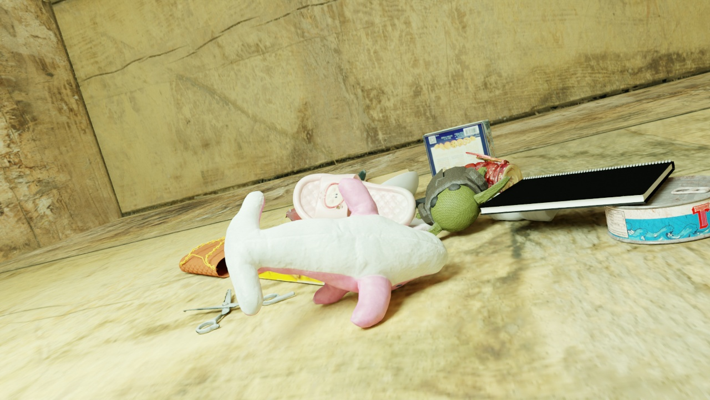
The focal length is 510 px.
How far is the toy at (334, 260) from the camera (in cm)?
60.8
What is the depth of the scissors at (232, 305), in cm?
71.9
